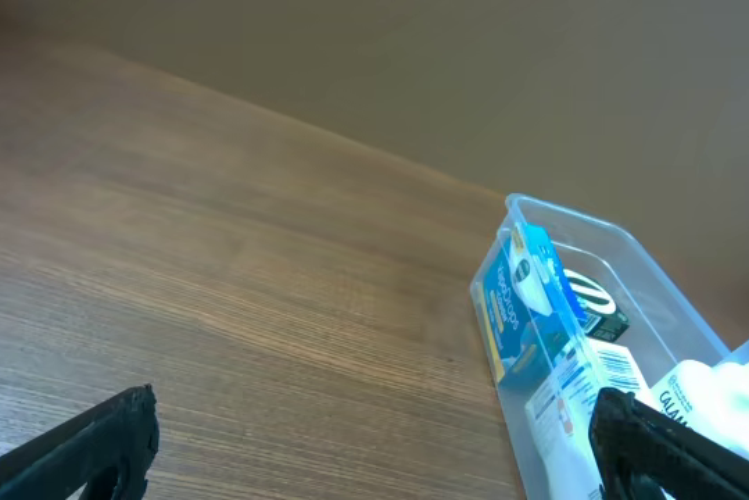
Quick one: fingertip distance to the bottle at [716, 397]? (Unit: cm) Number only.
26.1
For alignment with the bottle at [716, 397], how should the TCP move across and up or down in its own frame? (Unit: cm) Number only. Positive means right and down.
19.7, 11.7
